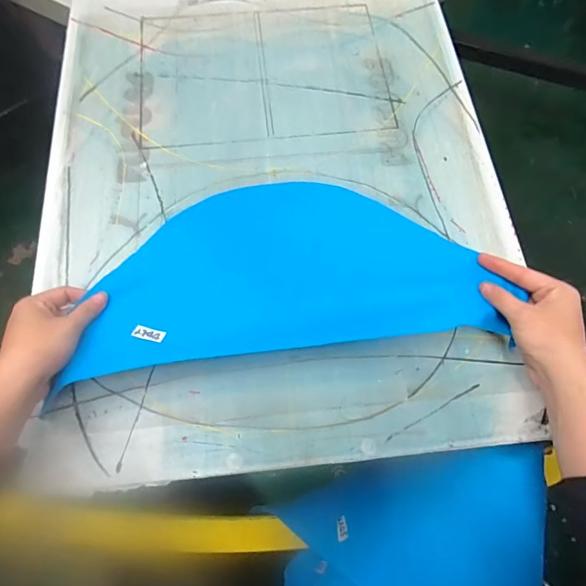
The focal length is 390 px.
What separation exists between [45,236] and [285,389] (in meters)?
0.36

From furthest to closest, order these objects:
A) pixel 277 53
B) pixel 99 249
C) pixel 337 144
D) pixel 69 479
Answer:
pixel 277 53, pixel 337 144, pixel 99 249, pixel 69 479

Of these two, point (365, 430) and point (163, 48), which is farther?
point (163, 48)

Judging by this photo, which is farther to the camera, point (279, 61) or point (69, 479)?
point (279, 61)

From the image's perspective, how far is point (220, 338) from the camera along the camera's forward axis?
464 mm

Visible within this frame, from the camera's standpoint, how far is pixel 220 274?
0.49m

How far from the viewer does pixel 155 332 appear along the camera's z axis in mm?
417

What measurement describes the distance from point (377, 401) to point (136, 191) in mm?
403

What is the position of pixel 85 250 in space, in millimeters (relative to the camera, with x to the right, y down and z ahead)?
(-257, -52, 486)

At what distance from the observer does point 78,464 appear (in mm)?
401

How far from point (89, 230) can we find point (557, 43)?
2462mm

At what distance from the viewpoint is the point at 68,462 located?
1.317ft

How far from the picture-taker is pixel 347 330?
46.6 cm

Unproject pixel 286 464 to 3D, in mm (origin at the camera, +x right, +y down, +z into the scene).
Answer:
(-6, 178, 405)

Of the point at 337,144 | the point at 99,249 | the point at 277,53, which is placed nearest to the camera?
the point at 99,249

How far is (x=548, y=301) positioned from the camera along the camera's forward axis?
1.255ft

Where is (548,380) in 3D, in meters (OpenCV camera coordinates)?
(0.235, 0.081, 0.361)

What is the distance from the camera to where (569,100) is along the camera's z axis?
5.353ft

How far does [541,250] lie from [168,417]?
5.276ft

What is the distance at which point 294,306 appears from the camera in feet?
1.58

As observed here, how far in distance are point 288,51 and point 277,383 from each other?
0.50 meters

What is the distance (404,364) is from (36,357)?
37.1 cm

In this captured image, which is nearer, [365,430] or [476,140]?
[365,430]
